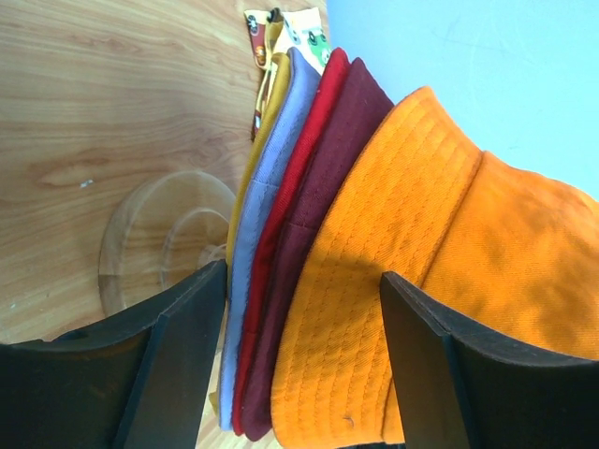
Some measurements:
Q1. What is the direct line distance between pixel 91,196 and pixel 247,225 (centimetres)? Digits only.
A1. 14.7

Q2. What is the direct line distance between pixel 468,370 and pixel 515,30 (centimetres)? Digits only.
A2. 70.7

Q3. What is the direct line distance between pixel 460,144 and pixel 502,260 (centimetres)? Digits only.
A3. 5.4

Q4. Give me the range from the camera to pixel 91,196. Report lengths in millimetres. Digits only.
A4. 231

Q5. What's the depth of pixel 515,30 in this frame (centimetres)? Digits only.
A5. 59.4

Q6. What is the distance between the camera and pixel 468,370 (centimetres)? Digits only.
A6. 6.8

